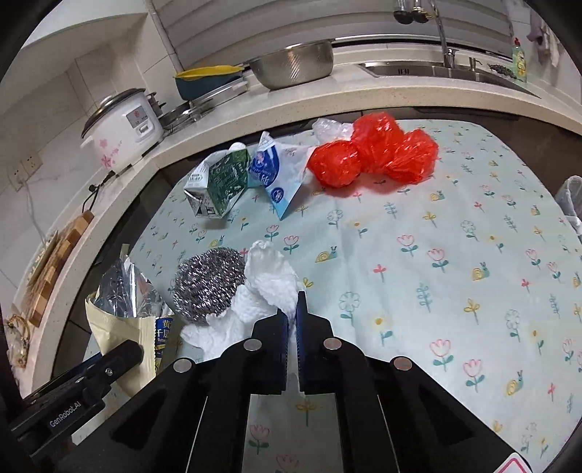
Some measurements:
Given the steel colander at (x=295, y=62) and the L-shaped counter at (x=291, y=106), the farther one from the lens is the steel colander.
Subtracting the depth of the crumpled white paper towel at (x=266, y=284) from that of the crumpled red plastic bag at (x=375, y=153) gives 0.06 m.
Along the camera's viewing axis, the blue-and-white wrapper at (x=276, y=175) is 0.25 m out.
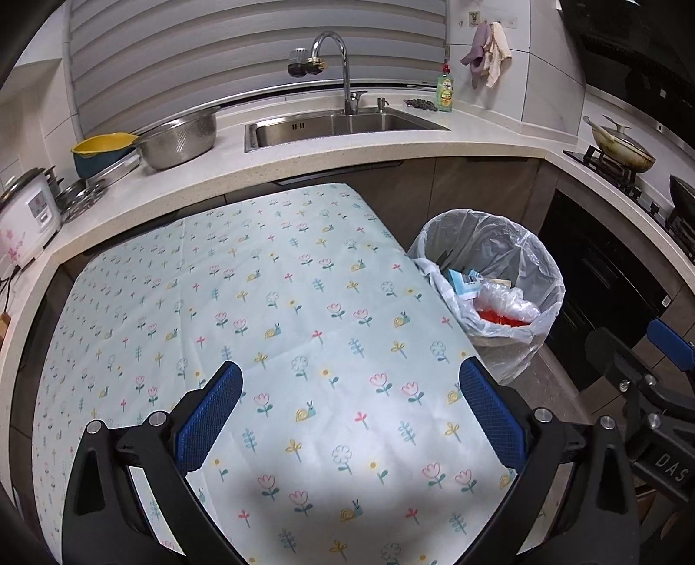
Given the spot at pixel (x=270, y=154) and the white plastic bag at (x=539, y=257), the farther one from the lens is the spot at pixel (x=270, y=154).
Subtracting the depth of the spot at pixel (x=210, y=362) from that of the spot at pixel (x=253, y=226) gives 0.17 m.
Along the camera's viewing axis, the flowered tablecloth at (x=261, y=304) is 0.30 m out.
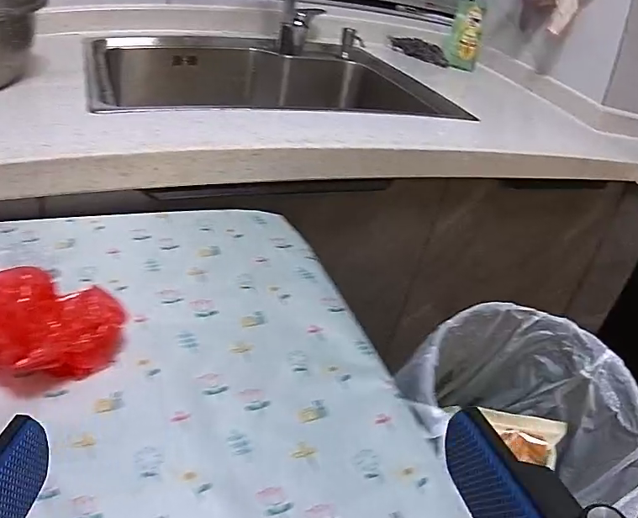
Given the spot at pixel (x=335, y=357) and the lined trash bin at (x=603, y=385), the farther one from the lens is the lined trash bin at (x=603, y=385).
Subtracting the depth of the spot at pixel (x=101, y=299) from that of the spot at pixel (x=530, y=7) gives 0.67 m.
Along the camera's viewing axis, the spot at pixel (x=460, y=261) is 0.80 m out.
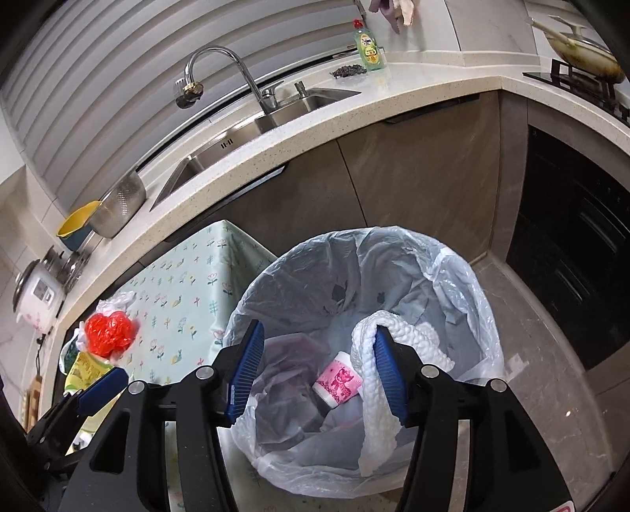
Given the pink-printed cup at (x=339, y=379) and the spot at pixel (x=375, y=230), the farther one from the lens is the pink-printed cup at (x=339, y=379).
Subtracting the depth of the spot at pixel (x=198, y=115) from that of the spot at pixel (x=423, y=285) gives -0.49 m.
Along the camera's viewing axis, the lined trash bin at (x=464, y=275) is 0.18 m out.
